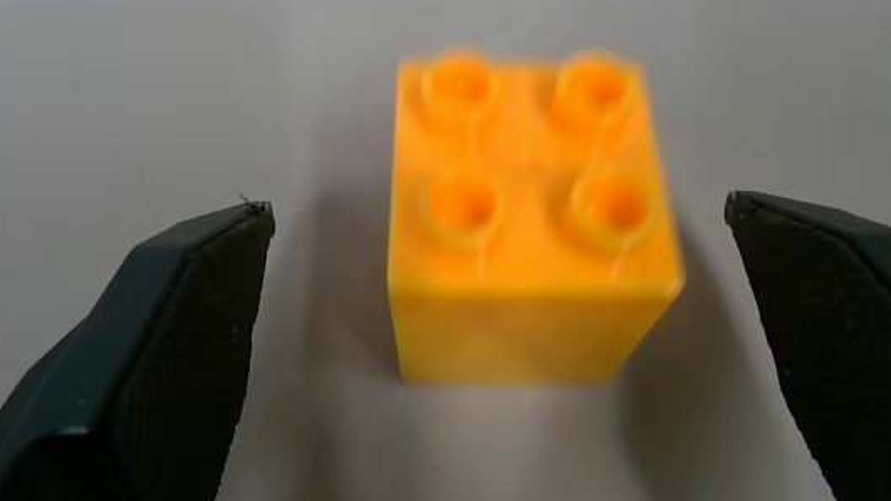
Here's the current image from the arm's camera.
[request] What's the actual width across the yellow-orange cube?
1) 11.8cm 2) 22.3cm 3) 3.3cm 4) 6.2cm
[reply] 3
